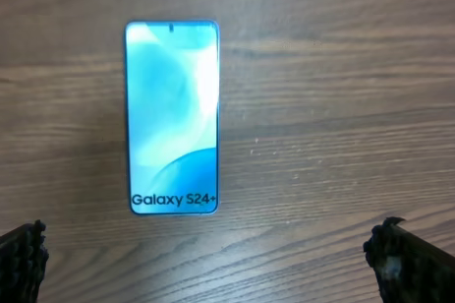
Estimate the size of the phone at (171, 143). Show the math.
Physical span ≈ 15.8 cm
Edges: (171, 21), (171, 213)
Span in the image = 213 - 21 = 192 px
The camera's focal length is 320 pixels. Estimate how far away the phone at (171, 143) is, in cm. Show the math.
Distance = focal length * physical span / span in the image = 320 * 15.8 / 192 = 26.3 cm
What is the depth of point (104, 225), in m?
0.278
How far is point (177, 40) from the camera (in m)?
0.255
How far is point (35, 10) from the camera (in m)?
0.253
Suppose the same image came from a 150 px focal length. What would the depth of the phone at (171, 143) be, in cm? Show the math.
Distance = focal length * physical span / span in the image = 150 * 15.8 / 192 = 12.3 cm
